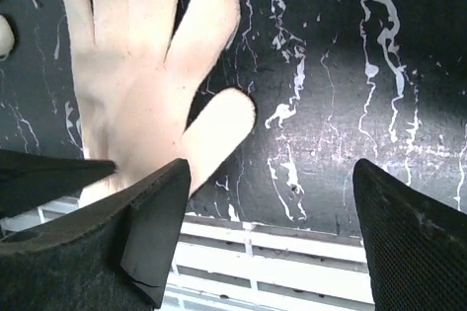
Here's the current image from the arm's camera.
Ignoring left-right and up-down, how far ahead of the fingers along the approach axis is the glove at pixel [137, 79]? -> About 9.9 centimetres.
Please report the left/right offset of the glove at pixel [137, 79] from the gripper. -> 8.9 centimetres to the left, more or less.
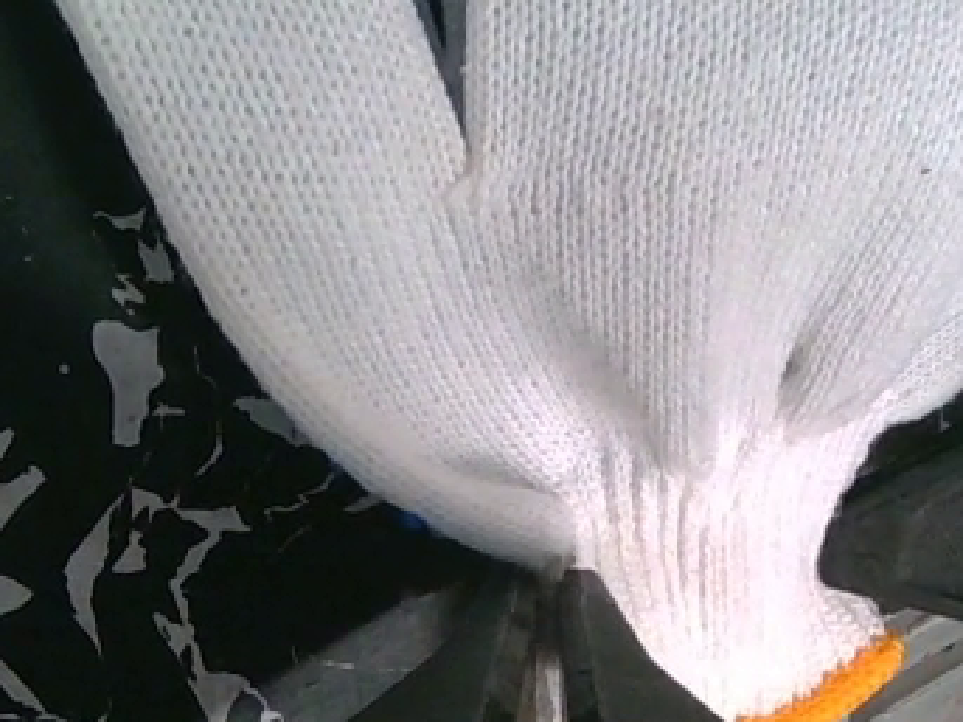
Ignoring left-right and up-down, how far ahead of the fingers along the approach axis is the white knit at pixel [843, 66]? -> About 2.6 centimetres.
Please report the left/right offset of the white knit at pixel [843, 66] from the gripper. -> 3.2 centimetres to the right, more or less.
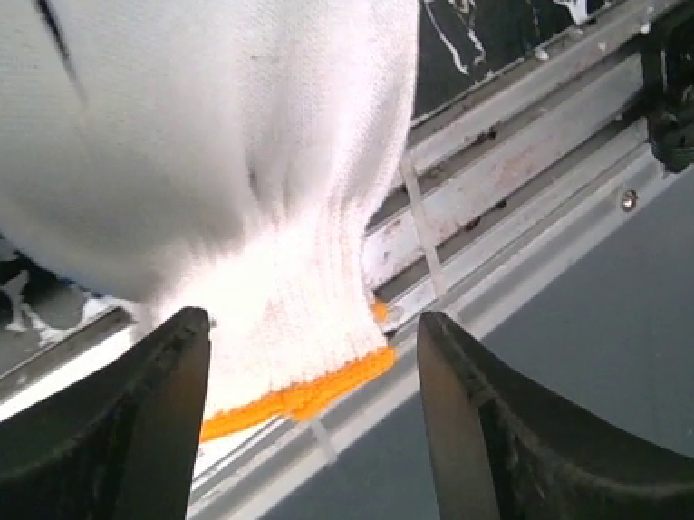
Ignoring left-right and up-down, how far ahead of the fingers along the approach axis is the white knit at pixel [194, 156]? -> About 4.2 centimetres.
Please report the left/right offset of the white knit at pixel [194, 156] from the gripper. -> 2.9 centimetres to the left, more or less.
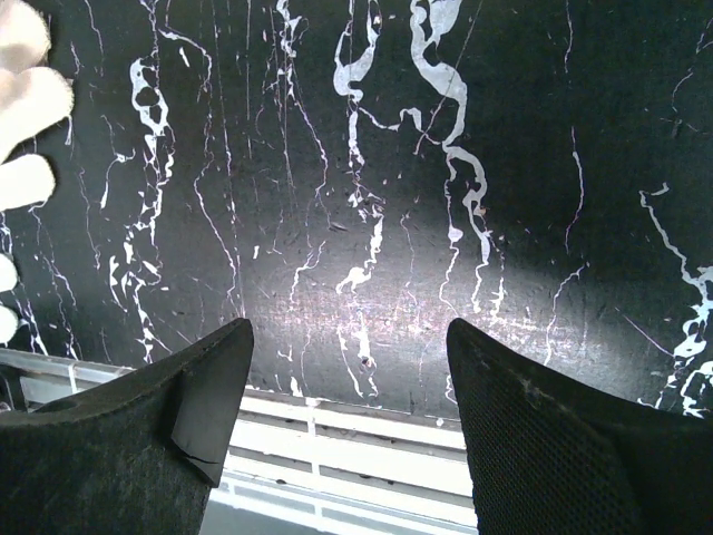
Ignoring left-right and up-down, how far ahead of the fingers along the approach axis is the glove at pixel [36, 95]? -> About 18.1 centimetres.
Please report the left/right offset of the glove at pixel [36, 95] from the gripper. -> 20.2 centimetres to the left, more or less.
